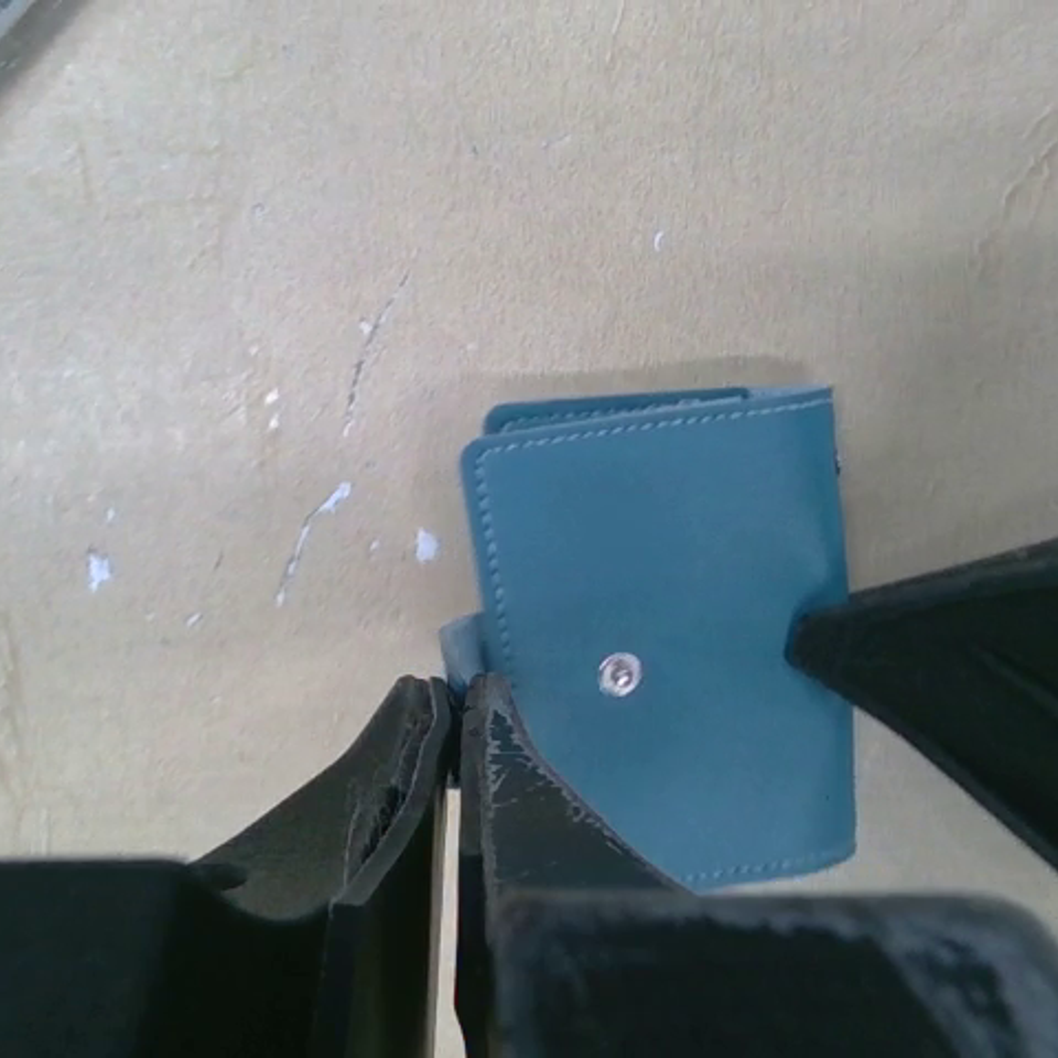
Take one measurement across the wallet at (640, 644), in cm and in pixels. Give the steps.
Actual size ≈ 6.3 cm
Endpoints: (485, 657), (788, 632)
Apparent size = √((788 − 485)² + (657 − 632)²) = 304 px
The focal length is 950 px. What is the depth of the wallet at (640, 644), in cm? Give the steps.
Distance from the camera = focal length × actual size / apparent size = 950 × 6.3 / 304 = 19.7 cm
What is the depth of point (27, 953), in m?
0.031
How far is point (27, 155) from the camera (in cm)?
19.0
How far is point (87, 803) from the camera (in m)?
0.213
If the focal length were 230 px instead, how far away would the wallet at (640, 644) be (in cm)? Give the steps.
Distance from the camera = focal length × actual size / apparent size = 230 × 6.3 / 304 = 4.8 cm
